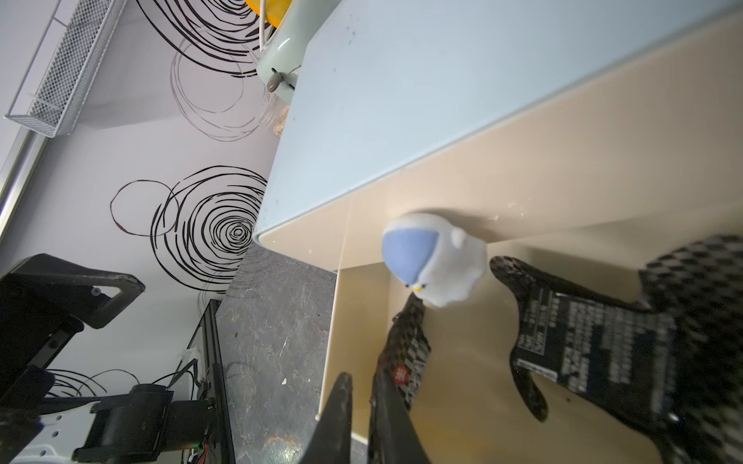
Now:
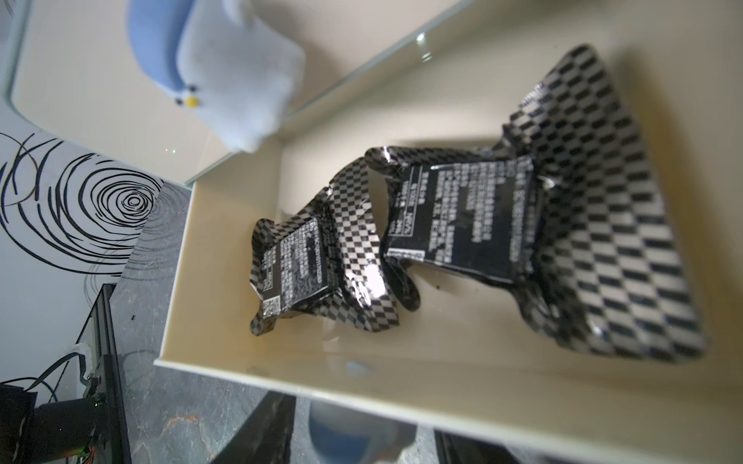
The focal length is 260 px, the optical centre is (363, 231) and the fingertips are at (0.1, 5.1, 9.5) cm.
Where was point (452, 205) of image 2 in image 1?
[586, 339]
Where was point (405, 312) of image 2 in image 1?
[533, 418]
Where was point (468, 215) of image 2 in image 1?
[603, 353]
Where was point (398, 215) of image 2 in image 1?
[528, 331]
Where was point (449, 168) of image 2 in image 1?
[581, 301]
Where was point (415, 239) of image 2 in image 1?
[547, 359]
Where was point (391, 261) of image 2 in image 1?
[519, 369]
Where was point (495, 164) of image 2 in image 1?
[632, 313]
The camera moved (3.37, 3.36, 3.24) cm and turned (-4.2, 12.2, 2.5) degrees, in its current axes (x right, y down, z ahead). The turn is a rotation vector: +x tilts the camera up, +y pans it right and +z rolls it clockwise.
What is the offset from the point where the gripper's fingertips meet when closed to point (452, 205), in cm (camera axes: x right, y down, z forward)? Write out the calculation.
Same point in image 1: (586, 339)
Lens distortion: small, but non-square pixels can throw off triangulation
Depth ≈ 8.1 cm
Right of the camera = (x - centre x) × depth / focal length = (452 - 363) × 8.1 / 260 = 2.8 cm
Down from the camera = (y - centre y) × depth / focal length = (205 - 231) × 8.1 / 260 = -0.8 cm
Offset = (right, down, depth) - fingertips = (2.8, -0.8, 8.1) - (0.1, 5.1, 9.5) = (2.7, -5.9, -1.4) cm
Would closing now pinch that exact spot? no
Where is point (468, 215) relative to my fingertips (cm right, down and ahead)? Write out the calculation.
Same point in image 1: (603, 353)
Lens distortion: small, but non-square pixels can throw off triangulation
Depth ≈ 7.7 cm
Right of the camera = (x - centre x) × depth / focal length = (468 - 363) × 7.7 / 260 = 3.1 cm
Down from the camera = (y - centre y) × depth / focal length = (215 - 231) × 7.7 / 260 = -0.5 cm
Offset = (right, down, depth) - fingertips = (3.1, -0.5, 7.7) - (0.1, 5.1, 9.5) = (3.0, -5.6, -1.8) cm
Would closing now pinch that exact spot? no
